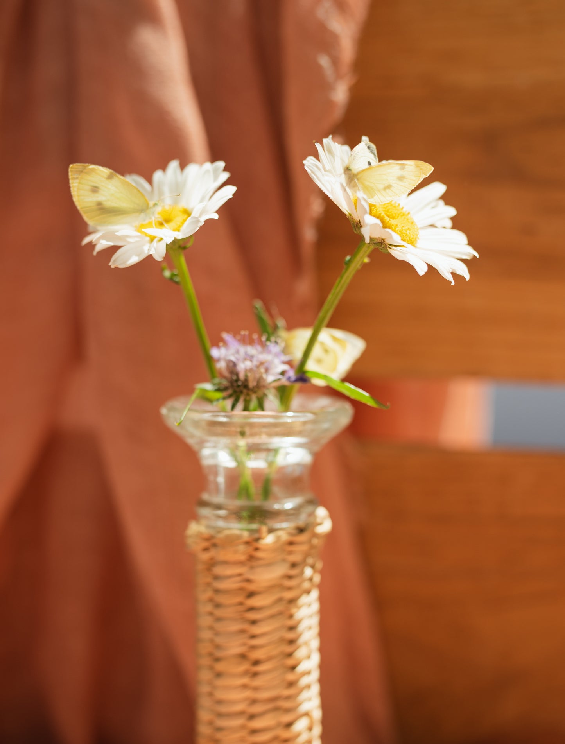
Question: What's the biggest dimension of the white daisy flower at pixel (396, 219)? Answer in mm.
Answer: 66 millimeters

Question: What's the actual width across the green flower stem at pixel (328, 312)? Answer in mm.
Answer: 4 millimeters

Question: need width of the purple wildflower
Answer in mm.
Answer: 28 millimeters

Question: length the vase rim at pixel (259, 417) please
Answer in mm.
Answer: 70 millimeters

